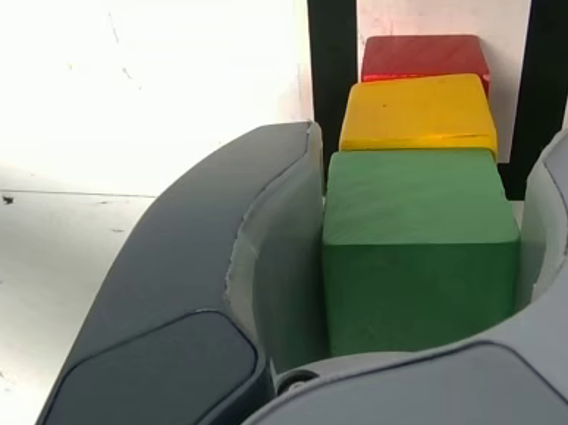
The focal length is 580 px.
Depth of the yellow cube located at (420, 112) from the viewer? About 6.0 inches
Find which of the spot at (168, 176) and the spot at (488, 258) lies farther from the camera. The spot at (168, 176)
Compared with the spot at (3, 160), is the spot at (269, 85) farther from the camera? No
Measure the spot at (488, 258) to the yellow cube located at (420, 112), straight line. About 2.2 inches
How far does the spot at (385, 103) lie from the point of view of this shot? About 6.2 inches
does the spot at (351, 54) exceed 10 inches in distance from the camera No
